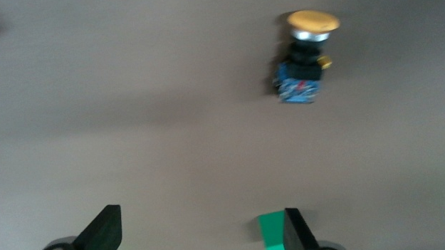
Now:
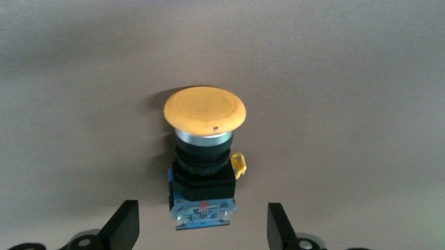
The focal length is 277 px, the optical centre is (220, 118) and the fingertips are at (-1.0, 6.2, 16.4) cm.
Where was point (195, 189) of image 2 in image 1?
[300, 71]
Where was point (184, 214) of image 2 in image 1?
[288, 90]
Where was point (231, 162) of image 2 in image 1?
[318, 61]
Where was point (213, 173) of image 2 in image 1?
[312, 62]
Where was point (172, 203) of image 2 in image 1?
[281, 83]
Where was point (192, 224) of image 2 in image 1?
[291, 98]
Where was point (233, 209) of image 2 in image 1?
[317, 90]
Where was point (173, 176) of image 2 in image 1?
[285, 64]
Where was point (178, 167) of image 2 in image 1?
[290, 59]
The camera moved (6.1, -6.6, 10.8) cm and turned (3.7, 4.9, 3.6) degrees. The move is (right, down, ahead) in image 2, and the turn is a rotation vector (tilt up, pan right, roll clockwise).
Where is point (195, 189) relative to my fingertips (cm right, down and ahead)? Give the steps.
Same point in image 1: (300, 71)
Lens distortion: small
Corrected for the turn = (300, 71) rotated by (-3.7, -4.9, -3.6) degrees = (272, 86)
Shift in y = 86 - 189 = -103 px
Pixels from centre = 86 - 118 = -32 px
Depth = (focal length · move down - pixels from centre · move ahead) / shift = (277 · (-6.6) - (-32) · 10.8) / (-103) = (-1828.2 - (-345.6)) / (-103) = -1482.6 / (-103) = 14.4 cm
Right of the camera = (x - centre x) · depth / focal length = (195 - 220) · 14.4 / 277 = -1.3 cm
Down from the camera = (y - centre y) · depth / focal length = (189 - 118) · 14.4 / 277 = 3.7 cm
Offset = (right, down, depth) - fingertips = (-1.3, 3.7, 14.4) - (-1.0, 6.2, 16.4) = (-0.3, -2.5, -2.0) cm
Between the fingers? no
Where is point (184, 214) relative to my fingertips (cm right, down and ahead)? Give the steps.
Same point in image 1: (288, 90)
Lens distortion: small
Corrected for the turn = (288, 90) rotated by (-3.7, -4.9, -3.6) degrees = (262, 105)
Shift in y = 105 - 214 = -109 px
Pixels from centre = 105 - 118 = -13 px
Depth = (focal length · move down - pixels from centre · move ahead) / shift = (277 · (-6.6) - (-13) · 10.8) / (-109) = (-1828.2 - (-140.4)) / (-109) = -1687.8 / (-109) = 15.5 cm
Right of the camera = (x - centre x) · depth / focal length = (184 - 220) · 15.5 / 277 = -2.0 cm
Down from the camera = (y - centre y) · depth / focal length = (214 - 118) · 15.5 / 277 = 5.4 cm
Offset = (right, down, depth) - fingertips = (-2.0, 5.4, 15.5) - (-1.0, 6.2, 16.4) = (-1.0, -0.8, -0.9) cm
Between the fingers? yes
